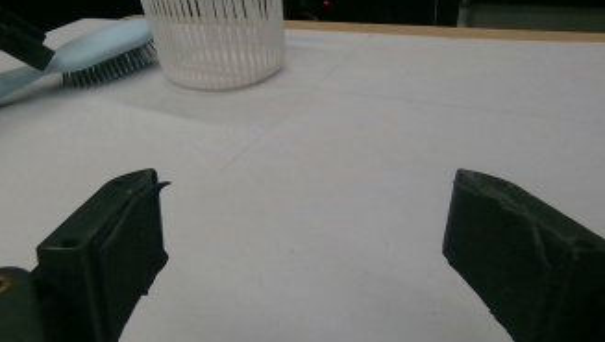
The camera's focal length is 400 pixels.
distance camera the point at (x=182, y=191)
(A) 151.0cm (B) 24.0cm (C) 44.3cm (D) 81.8cm
B
Which one is closer up, the point at (x=543, y=146) or the point at (x=304, y=85)?
(A) the point at (x=543, y=146) (B) the point at (x=304, y=85)
A
What's the extra depth of the point at (x=191, y=250) beyond the point at (x=470, y=304)?
(A) 0.3cm (B) 1.5cm (C) 3.1cm (D) 0.7cm
C
I need to know if the brush at (x=65, y=60) is closer than 60cm to the camera.
(A) No (B) Yes
B
From where this photo was taken, how far away is the point at (x=581, y=63)?
(A) 35.1cm (B) 74.5cm
A
What is the distance between the camera and the point at (x=528, y=82)?
(A) 17.3cm (B) 62.3cm (C) 32.8cm
C
